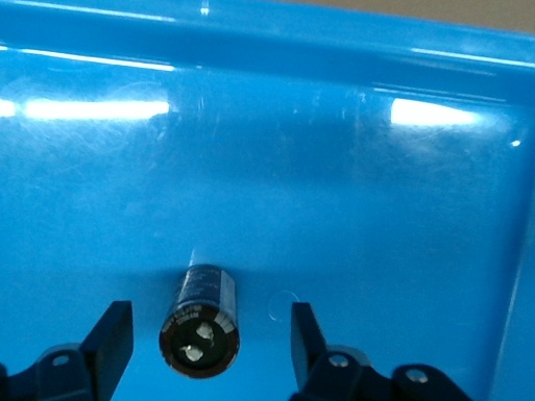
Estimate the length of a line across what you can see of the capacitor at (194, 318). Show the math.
Physical size ≈ 2.7 cm
Endpoints: (170, 308), (238, 336)
Size in the image = √((238 − 170)² + (336 − 308)²) = 74 px
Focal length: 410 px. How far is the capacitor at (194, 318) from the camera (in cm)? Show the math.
Depth = focal length × physical size ÷ size in the image = 410 × 2.7 ÷ 74 = 15.0 cm
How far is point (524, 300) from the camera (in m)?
0.197
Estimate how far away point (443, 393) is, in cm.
9.8
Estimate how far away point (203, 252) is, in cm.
19.3
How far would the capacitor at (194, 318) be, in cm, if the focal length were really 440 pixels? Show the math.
Depth = focal length × physical size ÷ size in the image = 440 × 2.7 ÷ 74 = 16.1 cm
